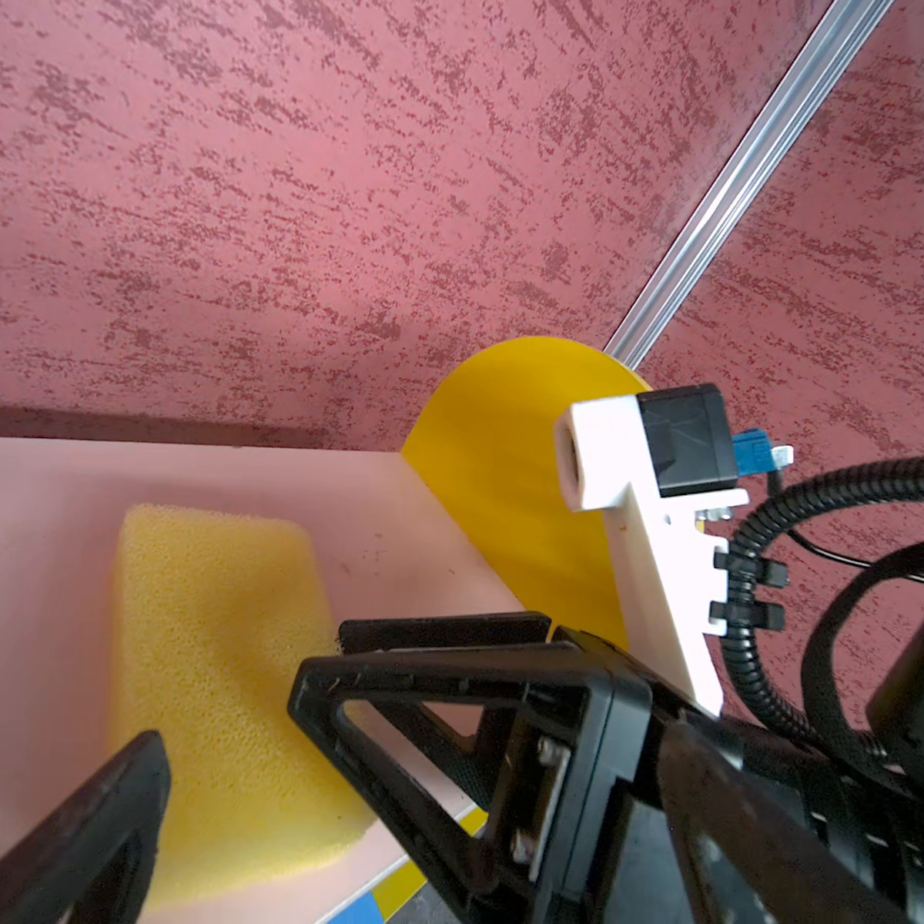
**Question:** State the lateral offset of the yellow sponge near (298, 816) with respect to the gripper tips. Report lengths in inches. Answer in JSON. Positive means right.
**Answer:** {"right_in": -1.3}

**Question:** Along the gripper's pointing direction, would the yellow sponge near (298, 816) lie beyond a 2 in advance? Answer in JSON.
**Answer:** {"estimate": false}

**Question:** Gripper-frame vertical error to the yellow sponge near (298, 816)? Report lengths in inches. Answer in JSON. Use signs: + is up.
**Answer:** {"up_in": -2.5}

